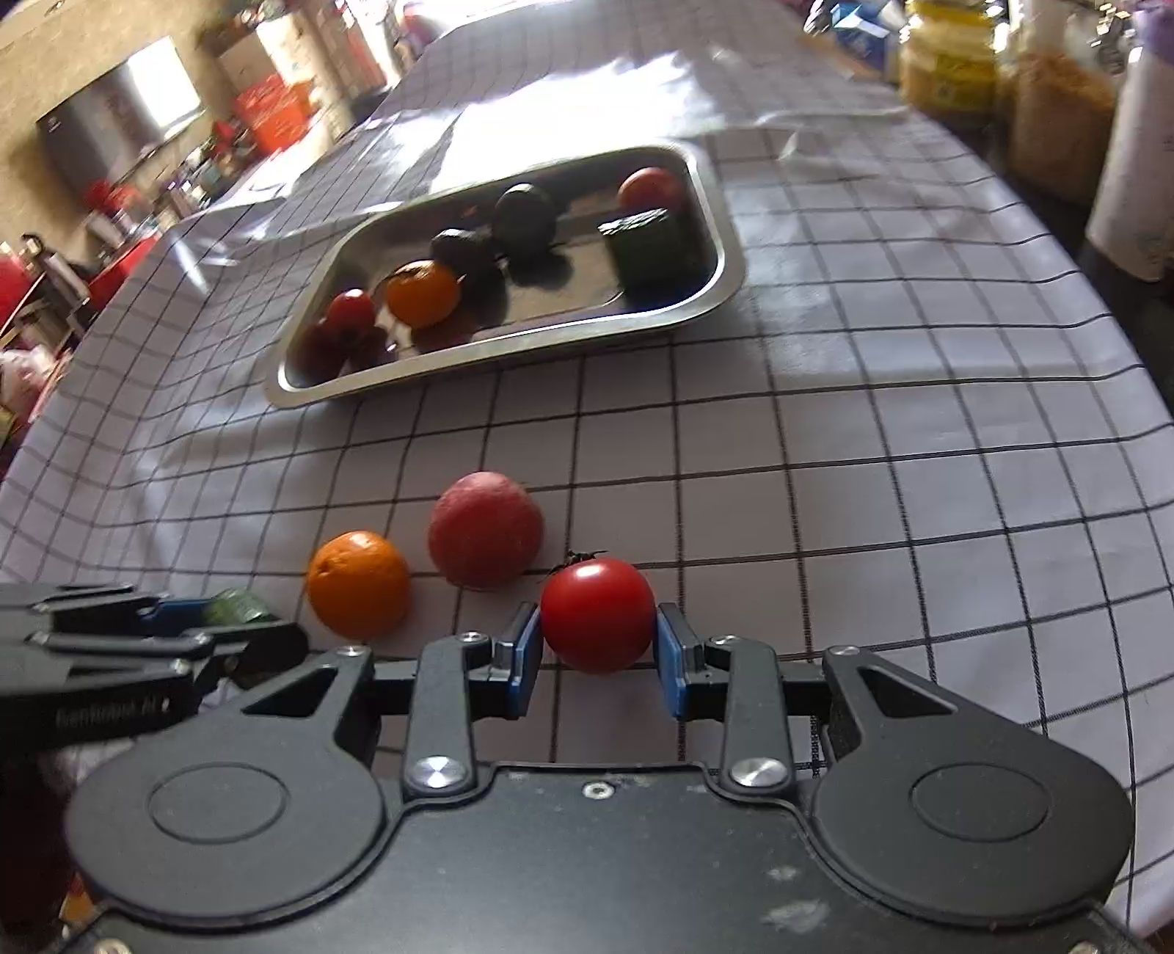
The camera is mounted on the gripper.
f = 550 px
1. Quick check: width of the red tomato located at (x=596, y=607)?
about 27mm
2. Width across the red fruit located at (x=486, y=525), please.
about 40mm
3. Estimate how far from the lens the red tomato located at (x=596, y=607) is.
about 124mm
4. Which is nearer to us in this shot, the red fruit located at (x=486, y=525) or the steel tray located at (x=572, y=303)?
the red fruit
